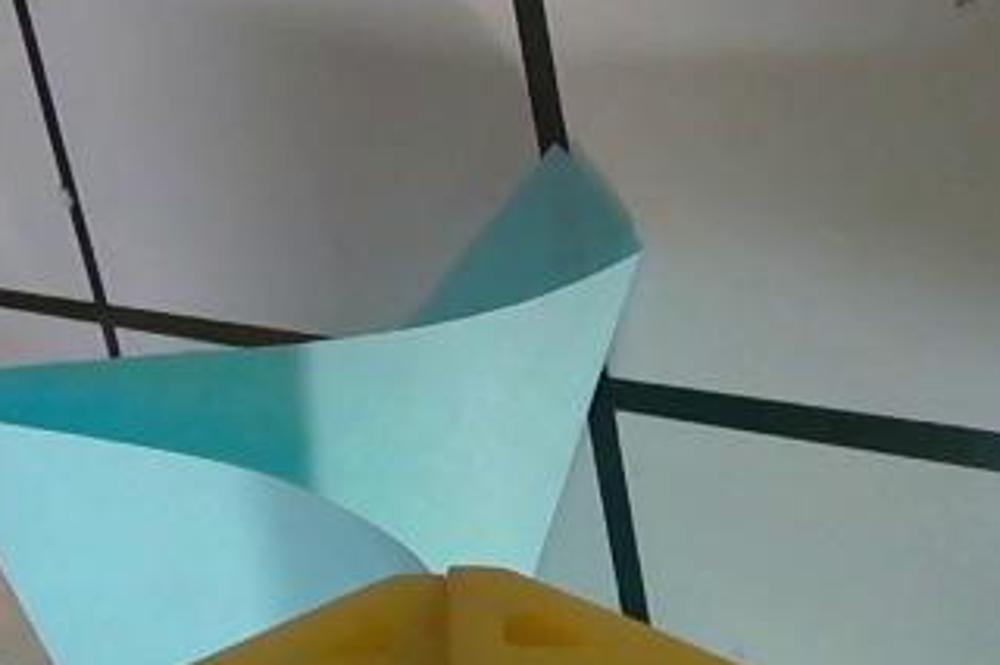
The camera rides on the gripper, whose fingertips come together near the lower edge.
Relative to my gripper, is the paper at (173, 501) on the left or the right? Answer in a sentence.
Relative to the gripper, the paper at (173, 501) is on the left.
depth of the paper at (173, 501)
Answer in a sentence.
As far as I can tell, the paper at (173, 501) is 121 mm from the camera.
